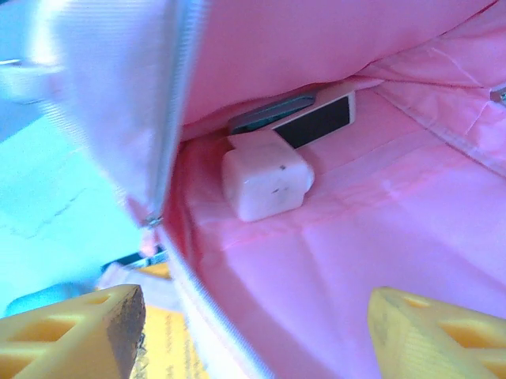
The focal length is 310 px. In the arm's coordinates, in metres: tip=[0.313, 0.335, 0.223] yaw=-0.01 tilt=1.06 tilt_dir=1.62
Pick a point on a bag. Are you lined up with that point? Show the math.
Bag: pixel (403, 209)
Where the gripper would land if lowered vertically: (276, 350)
Offset right in the image ≈ 0.112 m
Offset up in the image ≈ 0.109 m
Image right, in the arm's axes = (cos(yaw), sin(yaw)) = (cos(-0.01), sin(-0.01)) = (1.000, -0.010)
Image up, in the arm's axes = (-sin(yaw), cos(yaw)) = (0.010, 1.000)
Move = offset right * image right + offset up * image up = 0.112 * (1.000, -0.010) + 0.109 * (0.010, 1.000) = (0.113, 0.108) m
Goal = tip + move = (0.313, 0.335) + (0.113, 0.108) = (0.426, 0.443) m
Length of the move = sqrt(0.113^2 + 0.108^2) = 0.156 m
Lined up (within 0.02 m)? 0.156 >= 0.02, so no
